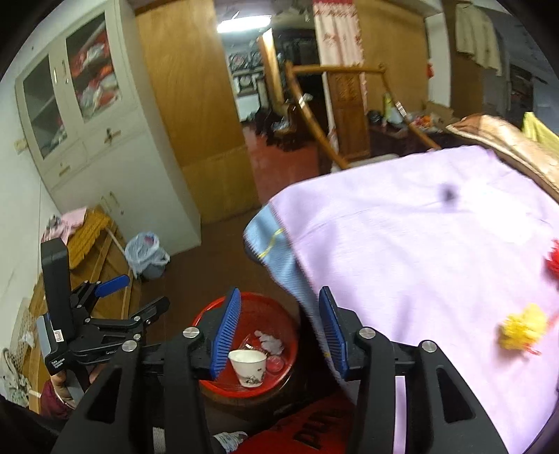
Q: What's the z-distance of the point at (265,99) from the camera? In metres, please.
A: I'd say 3.309 metres.
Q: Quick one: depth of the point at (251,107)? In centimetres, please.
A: The camera is 382.5 centimetres from the point at (251,107).
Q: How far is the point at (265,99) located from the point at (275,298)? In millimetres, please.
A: roughly 3622 millimetres
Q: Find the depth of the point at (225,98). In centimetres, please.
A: Roughly 123.5 centimetres.
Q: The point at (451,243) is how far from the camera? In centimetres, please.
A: The camera is 18.6 centimetres from the point at (451,243).
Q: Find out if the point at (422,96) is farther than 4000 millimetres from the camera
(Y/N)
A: N
